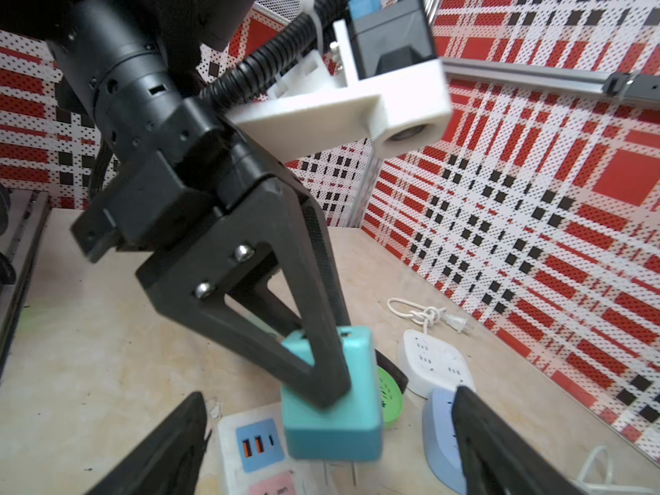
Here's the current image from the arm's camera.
Suppose a leash fixed at the camera lets a toy go as far as the white power strip at (431, 362) at most. Could the toy get to the teal plug at (338, 432)? -> yes
Is the white power strip at (431, 362)'s pixel x-coordinate less than half the image width? -> no
Which answer, left or right, is the mistaken side of the gripper where the white power strip at (431, 362) sits in the camera view? -> left
